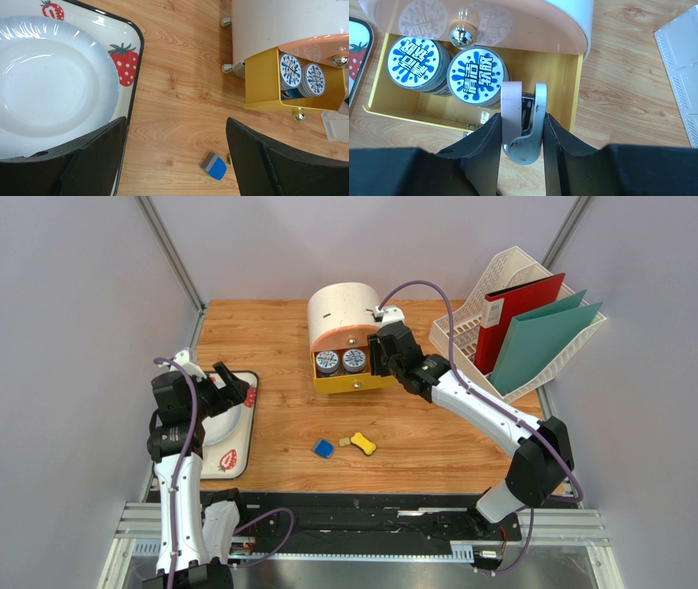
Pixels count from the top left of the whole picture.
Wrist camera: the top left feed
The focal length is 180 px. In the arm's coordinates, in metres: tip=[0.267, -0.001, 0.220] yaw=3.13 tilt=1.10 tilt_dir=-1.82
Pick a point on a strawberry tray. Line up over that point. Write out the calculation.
Strawberry tray: pixel (122, 37)
Where the gripper would land: (129, 126)
Gap right in the picture ≈ -0.025 m
Gap up in the picture ≈ 0.173 m
Picture right, in the arm's axes = (cos(yaw), sin(yaw)) = (cos(3.13), sin(3.13)) = (-1.000, 0.012)
Picture up, in the arm's axes = (-sin(yaw), cos(yaw)) = (-0.012, -1.000)
Move = gap right × picture right + gap up × picture up = -0.025 × (-1.000, 0.012) + 0.173 × (-0.012, -1.000) = (0.023, -0.173) m
Target = tip + move = (0.267, -0.001) + (0.023, -0.173) = (0.290, -0.174) m
Length of the move = √(0.023² + (-0.173)²) = 0.175 m
Already lined up (within 0.02 m)? 0.175 ≥ 0.02, so no
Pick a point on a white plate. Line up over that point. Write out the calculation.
White plate: pixel (53, 82)
Where the gripper would land: (129, 126)
Gap right in the picture ≈ -0.128 m
Gap up in the picture ≈ 0.068 m
Picture right, in the arm's axes = (cos(yaw), sin(yaw)) = (cos(3.13), sin(3.13)) = (-1.000, 0.012)
Picture up, in the arm's axes = (-sin(yaw), cos(yaw)) = (-0.012, -1.000)
Move = gap right × picture right + gap up × picture up = -0.128 × (-1.000, 0.012) + 0.068 × (-0.012, -1.000) = (0.127, -0.070) m
Target = tip + move = (0.267, -0.001) + (0.127, -0.070) = (0.394, -0.071) m
Length of the move = √(0.127² + (-0.070)²) = 0.145 m
Already lined up (within 0.02 m)? 0.145 ≥ 0.02, so no
